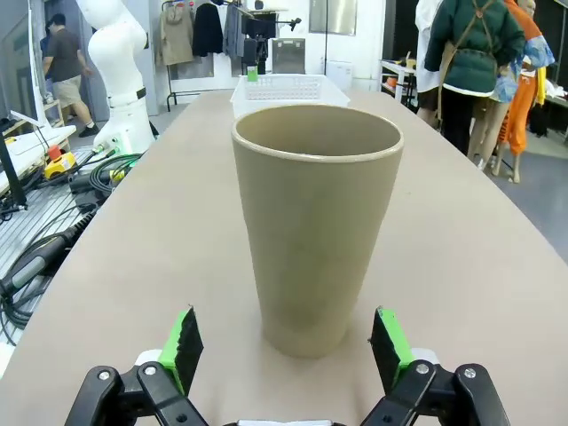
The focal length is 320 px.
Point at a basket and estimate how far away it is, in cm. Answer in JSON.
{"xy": [275, 89], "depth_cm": 76.4}
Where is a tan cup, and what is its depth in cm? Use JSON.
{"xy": [318, 164], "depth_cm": 12.5}
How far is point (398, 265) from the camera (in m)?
0.30
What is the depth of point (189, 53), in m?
3.40
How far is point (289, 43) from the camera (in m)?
3.47
